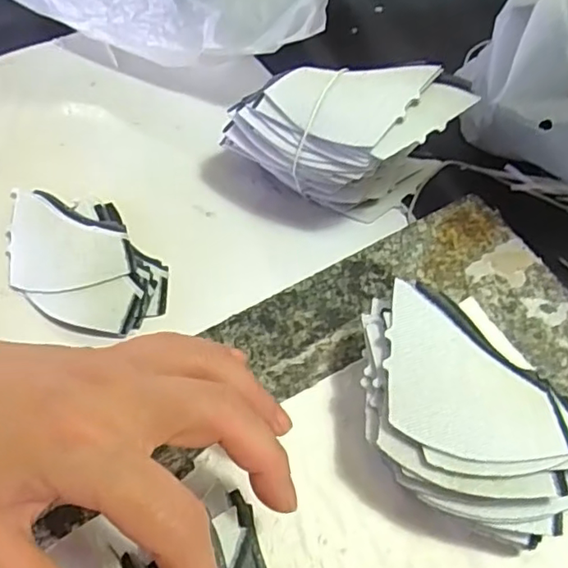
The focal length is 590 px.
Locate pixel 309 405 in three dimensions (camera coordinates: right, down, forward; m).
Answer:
(0.013, 0.059, 0.286)

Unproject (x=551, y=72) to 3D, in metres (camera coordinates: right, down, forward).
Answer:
(0.143, -0.113, 0.313)

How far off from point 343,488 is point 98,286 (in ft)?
0.577

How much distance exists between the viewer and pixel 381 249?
0.332 meters

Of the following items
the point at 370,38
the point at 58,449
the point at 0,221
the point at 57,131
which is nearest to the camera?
the point at 58,449

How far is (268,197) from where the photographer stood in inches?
15.36

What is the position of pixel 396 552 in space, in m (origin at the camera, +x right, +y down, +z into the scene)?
(0.049, 0.117, 0.256)

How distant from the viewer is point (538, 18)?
0.992 feet

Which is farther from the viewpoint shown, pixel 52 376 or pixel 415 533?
pixel 415 533

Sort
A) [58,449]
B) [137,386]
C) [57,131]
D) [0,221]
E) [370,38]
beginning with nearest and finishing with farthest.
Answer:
[58,449]
[137,386]
[0,221]
[57,131]
[370,38]

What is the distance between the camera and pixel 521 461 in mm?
225

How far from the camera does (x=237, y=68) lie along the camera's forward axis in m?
0.430

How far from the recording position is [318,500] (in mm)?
265

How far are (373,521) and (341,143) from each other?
7.45 inches

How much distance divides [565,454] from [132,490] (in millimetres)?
164

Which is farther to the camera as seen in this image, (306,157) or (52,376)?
(306,157)

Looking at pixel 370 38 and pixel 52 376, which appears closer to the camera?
pixel 52 376

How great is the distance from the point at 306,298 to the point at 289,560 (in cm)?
12.8

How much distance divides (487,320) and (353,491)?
0.381 feet

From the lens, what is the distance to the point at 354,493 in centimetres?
26.8

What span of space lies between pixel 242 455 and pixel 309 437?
72 millimetres

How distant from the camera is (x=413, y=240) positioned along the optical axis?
0.336m

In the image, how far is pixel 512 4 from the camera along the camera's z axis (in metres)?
0.323
